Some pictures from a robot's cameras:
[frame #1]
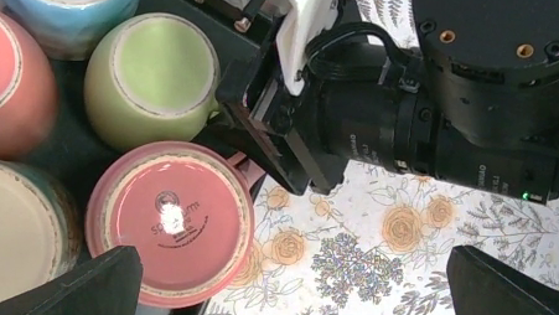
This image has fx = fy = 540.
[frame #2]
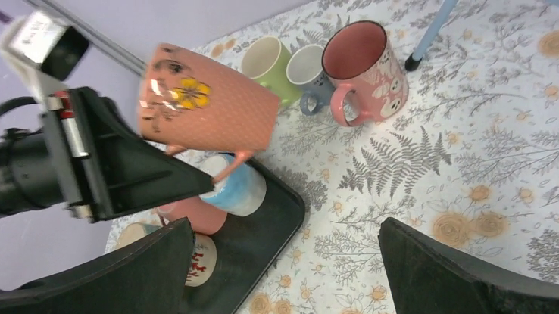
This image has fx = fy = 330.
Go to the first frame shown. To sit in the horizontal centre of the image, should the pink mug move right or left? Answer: Right.
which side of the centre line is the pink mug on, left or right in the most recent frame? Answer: Right.
